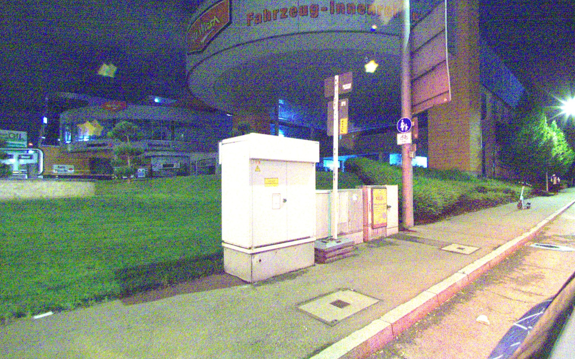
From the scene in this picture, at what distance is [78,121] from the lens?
50291 mm

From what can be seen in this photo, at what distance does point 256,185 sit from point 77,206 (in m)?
4.18

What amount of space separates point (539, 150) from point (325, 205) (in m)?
32.2

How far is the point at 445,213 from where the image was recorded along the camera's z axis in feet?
35.8

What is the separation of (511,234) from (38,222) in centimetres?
983

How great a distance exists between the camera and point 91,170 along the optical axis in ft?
184

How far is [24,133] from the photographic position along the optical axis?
49625 mm

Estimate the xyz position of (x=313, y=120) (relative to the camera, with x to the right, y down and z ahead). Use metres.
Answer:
(4.39, -9.80, 51.22)

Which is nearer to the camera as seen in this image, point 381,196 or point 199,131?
point 381,196

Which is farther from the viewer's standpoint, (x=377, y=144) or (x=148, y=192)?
(x=377, y=144)

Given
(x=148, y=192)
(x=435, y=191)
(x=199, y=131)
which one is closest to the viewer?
(x=148, y=192)

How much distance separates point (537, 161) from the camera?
28569 mm

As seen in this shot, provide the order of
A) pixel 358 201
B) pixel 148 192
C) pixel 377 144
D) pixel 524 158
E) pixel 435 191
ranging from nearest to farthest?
pixel 358 201
pixel 148 192
pixel 435 191
pixel 524 158
pixel 377 144

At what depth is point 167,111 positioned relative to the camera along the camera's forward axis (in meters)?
48.6

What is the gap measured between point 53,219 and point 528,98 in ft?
127

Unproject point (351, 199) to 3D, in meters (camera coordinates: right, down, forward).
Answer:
(1.28, 0.39, 6.07)

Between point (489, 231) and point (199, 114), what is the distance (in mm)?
49549

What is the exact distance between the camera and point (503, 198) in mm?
17766

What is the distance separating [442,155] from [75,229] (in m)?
26.7

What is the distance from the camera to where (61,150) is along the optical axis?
51645 millimetres

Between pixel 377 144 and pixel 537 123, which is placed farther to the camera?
pixel 377 144

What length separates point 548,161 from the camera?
27986 mm

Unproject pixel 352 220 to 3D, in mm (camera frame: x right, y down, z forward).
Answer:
(1319, 810, 6111)
